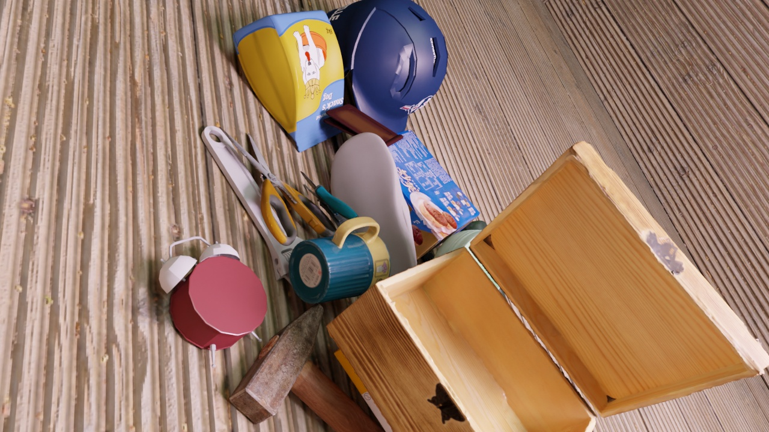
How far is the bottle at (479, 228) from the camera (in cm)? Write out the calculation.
Opposite edges: (483, 220), (507, 301)
Real size across the view ≈ 15.8 cm
Size in the image = √((507 - 483)² + (301 - 220)²) = 84 px
Focal length ≈ 550 px
Depth = focal length · real size / size in the image = 550 · 15.8 / 84 = 103.5 cm
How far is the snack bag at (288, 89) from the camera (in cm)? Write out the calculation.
Opposite edges: (271, 15), (326, 140)
Real size across the view ≈ 22.4 cm
Size in the image = √((326 - 271)² + (140 - 15)²) = 137 px
Depth = focal length · real size / size in the image = 550 · 22.4 / 137 = 89.9 cm
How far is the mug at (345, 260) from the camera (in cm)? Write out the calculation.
Opposite edges: (292, 286), (384, 243)
Real size across the view ≈ 12.8 cm
Size in the image = √((384 - 292)² + (286 - 243)²) = 102 px
Depth = focal length · real size / size in the image = 550 · 12.8 / 102 = 69.0 cm
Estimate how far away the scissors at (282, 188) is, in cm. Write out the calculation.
Opposite edges: (226, 133), (325, 236)
Real size across the view ≈ 19.8 cm
Size in the image = √((325 - 226)² + (236 - 133)²) = 143 px
Depth = focal length · real size / size in the image = 550 · 19.8 / 143 = 76.2 cm
